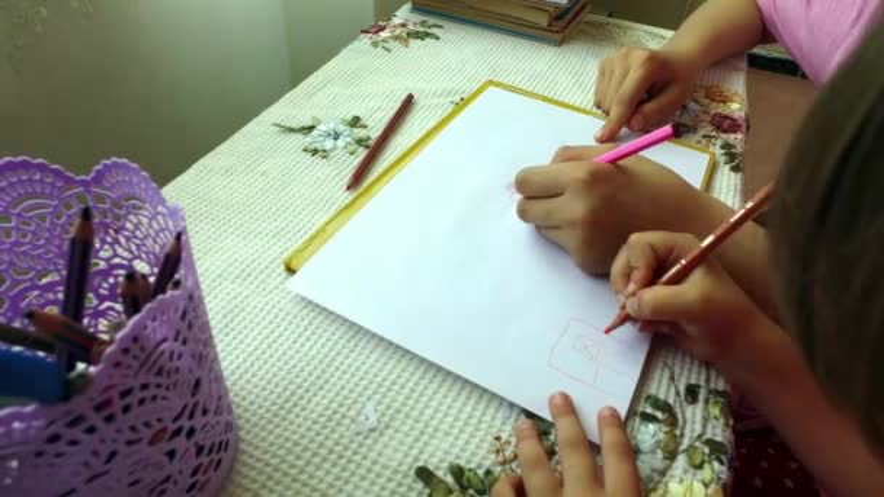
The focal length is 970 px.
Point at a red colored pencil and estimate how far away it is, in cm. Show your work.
Position in the image: (705, 247)
Edges: (605, 333), (772, 189)
Size in pixels = sqrt((772 - 605)**2 + (333 - 189)**2) = 221 px
Real size ~ 15.5 cm
Depth = focal length * real size / size in pixels = 970 * 15.5 / 221 = 68.0 cm
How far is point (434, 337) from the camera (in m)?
0.688
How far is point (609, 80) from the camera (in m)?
0.921
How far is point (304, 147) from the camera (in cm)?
86.7
